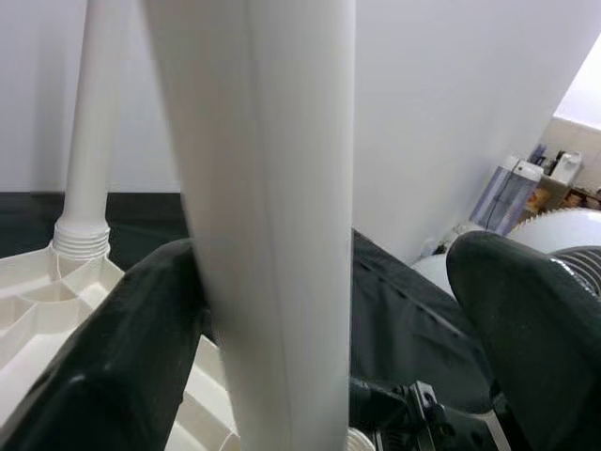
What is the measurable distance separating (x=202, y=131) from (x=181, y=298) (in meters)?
0.031

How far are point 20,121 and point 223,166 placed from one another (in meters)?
0.463

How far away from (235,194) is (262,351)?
0.112ft

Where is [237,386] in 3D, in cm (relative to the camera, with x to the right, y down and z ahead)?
(-1.5, 3.7, 8.8)

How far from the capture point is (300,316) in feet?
0.246

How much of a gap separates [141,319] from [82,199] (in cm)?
31.0

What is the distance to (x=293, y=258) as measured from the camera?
69 millimetres

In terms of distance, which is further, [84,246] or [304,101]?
[84,246]

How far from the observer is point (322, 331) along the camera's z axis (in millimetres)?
81

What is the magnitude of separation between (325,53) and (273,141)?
17 mm

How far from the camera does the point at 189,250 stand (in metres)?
0.081

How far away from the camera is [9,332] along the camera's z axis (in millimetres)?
286

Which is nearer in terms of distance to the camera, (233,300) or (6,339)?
(233,300)

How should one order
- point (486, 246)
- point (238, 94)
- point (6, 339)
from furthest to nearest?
1. point (6, 339)
2. point (486, 246)
3. point (238, 94)

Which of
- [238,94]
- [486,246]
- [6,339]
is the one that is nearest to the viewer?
[238,94]

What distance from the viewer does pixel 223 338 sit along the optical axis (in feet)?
0.269

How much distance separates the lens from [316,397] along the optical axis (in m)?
0.087

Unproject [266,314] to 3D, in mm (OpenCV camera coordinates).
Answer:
(-7, 17, 73)

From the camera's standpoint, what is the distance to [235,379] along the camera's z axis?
87 millimetres

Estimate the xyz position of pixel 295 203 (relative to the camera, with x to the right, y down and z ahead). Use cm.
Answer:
(-0.1, -0.4, 6.5)

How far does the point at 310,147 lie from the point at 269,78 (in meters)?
0.012

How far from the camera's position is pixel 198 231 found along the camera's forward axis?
0.237ft

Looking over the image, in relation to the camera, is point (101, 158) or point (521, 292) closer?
point (521, 292)
